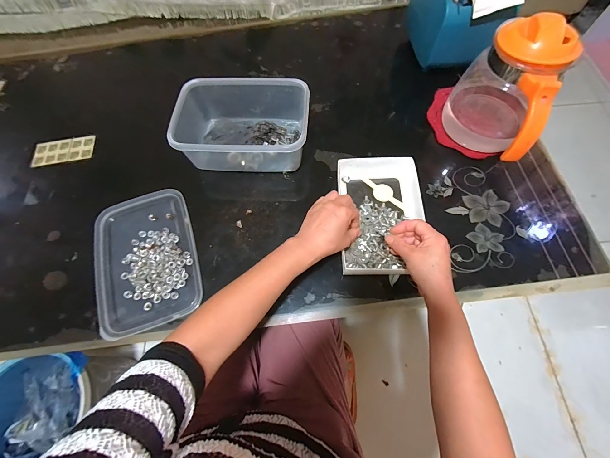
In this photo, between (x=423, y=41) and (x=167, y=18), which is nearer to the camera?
(x=423, y=41)

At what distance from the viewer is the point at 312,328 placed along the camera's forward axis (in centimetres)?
47.0

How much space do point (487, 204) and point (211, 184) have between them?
1.698ft

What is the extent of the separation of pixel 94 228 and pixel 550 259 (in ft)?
2.545

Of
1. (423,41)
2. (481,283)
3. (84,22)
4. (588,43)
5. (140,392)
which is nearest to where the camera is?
(140,392)

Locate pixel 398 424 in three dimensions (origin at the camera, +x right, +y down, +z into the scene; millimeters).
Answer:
(247, 518, 721)

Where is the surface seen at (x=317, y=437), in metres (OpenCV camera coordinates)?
(0.019, 0.303, 0.395)

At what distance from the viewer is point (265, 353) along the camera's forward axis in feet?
1.574

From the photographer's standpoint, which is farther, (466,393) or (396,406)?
(396,406)

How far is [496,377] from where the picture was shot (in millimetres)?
770

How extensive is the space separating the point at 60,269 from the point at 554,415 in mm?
1190

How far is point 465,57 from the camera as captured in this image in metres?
0.541

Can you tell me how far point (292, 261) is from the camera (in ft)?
1.194

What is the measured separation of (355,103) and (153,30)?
963mm

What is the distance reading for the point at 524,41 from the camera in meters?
0.392

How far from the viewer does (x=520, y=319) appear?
0.807 metres

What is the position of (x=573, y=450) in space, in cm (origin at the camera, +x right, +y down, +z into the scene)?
(69.5, 57.2, 70.3)

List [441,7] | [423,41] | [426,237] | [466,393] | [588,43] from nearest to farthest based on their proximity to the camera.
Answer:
[466,393] → [426,237] → [441,7] → [423,41] → [588,43]

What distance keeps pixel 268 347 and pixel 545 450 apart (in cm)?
81.0

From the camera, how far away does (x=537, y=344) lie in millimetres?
786

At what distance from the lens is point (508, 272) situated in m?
0.440

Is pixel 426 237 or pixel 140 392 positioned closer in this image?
pixel 140 392

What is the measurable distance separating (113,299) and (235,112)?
0.445 m
